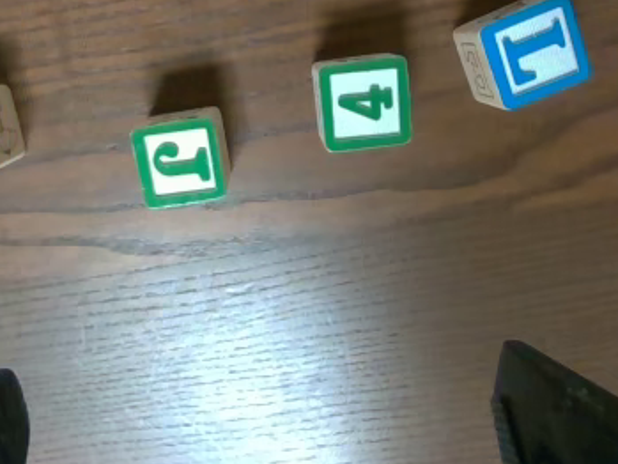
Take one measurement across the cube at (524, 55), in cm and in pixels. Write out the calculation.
Real span ~ 3.2 cm
Edge pixels: (508, 7), (539, 99)
Span in pixels = sqrt((539 - 508)**2 + (99 - 7)**2) = 97 px
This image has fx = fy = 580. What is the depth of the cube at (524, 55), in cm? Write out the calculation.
Distance from the camera = focal length * real span / span in pixels = 580 * 3.2 / 97 = 19.1 cm
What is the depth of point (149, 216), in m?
0.243
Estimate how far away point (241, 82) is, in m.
0.226
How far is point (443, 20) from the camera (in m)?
0.216
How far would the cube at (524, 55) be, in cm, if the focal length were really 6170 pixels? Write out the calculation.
Distance from the camera = focal length * real span / span in pixels = 6170 * 3.2 / 97 = 203.5 cm
